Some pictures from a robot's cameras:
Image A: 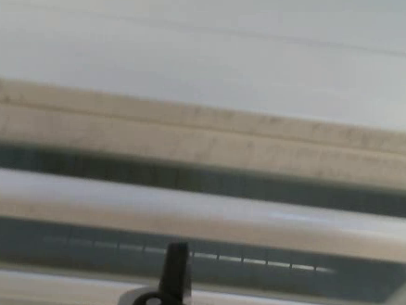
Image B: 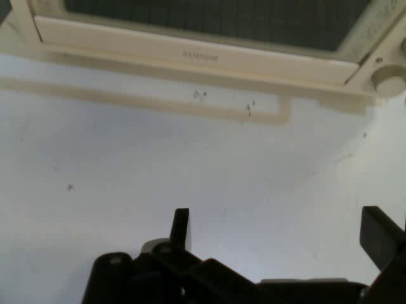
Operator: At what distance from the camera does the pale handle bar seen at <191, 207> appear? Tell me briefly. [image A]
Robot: 10.3 in.
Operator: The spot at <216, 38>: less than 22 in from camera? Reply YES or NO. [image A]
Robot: YES
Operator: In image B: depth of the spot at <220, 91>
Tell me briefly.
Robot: About 21.1 in from the camera.
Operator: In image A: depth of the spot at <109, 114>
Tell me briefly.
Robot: Looks like 11.2 in.
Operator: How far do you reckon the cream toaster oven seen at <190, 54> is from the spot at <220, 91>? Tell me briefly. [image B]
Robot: 3.1 in or so.
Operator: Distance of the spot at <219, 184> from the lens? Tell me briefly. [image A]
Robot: About 12.5 in from the camera.
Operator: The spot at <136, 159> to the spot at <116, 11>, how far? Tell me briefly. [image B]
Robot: Around 6.8 in, point to point.
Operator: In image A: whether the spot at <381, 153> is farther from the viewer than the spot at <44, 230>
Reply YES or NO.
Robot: NO
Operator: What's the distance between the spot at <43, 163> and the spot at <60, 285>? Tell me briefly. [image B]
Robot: I get 5.6 in.
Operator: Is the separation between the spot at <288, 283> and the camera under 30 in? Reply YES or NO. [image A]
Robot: YES
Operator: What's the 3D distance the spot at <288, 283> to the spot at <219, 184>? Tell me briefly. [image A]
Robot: The distance is about 7.2 in.
